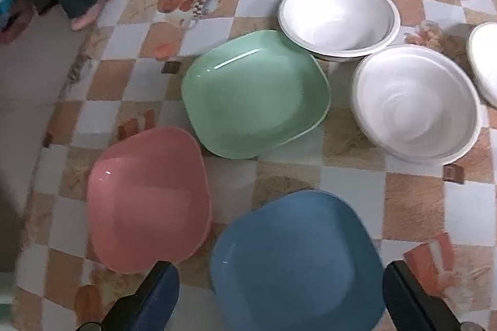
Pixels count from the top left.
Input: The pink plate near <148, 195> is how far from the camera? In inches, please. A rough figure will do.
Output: 13
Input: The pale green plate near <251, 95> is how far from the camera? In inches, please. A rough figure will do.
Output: 14
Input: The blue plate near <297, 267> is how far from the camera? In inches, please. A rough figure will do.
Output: 11
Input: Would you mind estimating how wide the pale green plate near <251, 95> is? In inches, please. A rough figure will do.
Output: 6
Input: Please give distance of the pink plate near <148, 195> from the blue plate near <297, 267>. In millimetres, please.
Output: 183
